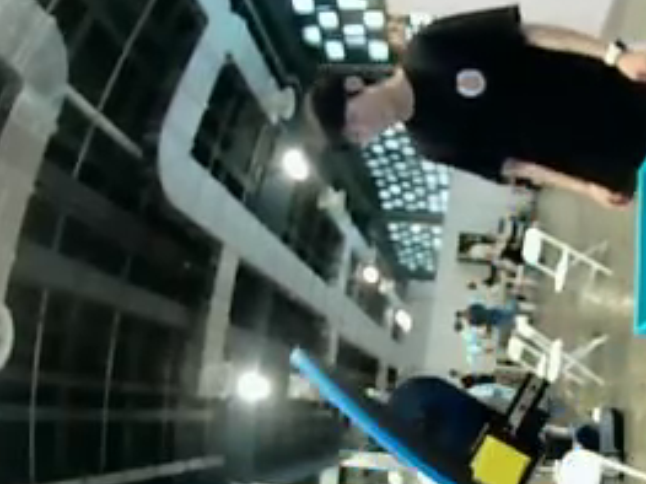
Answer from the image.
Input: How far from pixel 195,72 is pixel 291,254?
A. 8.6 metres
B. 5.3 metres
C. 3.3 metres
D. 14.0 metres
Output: C
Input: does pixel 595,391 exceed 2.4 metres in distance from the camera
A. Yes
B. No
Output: A
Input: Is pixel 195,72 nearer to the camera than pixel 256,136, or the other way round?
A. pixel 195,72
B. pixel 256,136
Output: A
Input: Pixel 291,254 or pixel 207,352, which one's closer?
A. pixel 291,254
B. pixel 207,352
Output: B
